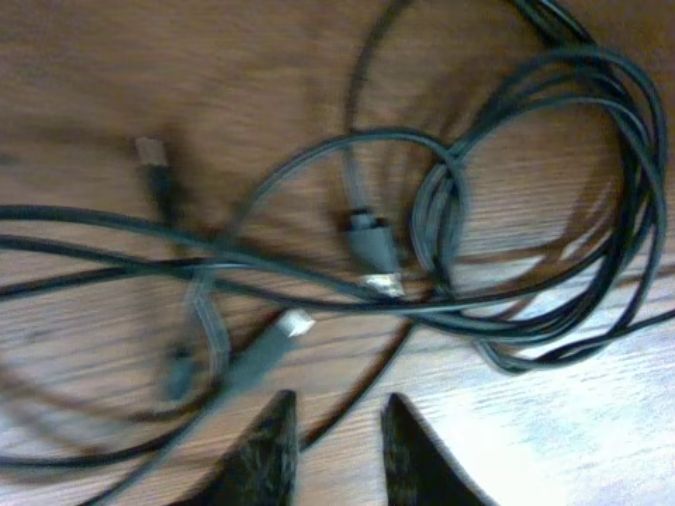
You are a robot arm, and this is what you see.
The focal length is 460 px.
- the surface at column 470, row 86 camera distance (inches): 5.9
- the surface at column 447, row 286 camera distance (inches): 6.4
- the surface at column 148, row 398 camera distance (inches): 5.9
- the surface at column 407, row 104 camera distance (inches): 5.8
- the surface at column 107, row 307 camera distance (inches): 5.6
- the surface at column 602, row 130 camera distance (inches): 6.5
